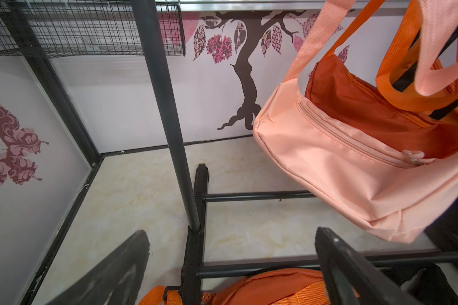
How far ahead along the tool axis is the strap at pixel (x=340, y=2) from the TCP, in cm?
20.8 centimetres
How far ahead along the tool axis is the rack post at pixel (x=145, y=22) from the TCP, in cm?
13.3 centimetres
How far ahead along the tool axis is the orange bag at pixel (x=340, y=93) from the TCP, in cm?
25.9 centimetres
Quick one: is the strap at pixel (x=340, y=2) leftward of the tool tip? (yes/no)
no
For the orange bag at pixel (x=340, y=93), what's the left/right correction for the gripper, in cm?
20.1 centimetres to the right
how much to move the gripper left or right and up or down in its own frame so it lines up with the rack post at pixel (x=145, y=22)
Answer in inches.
3.1 inches to the left; 4.2 inches up
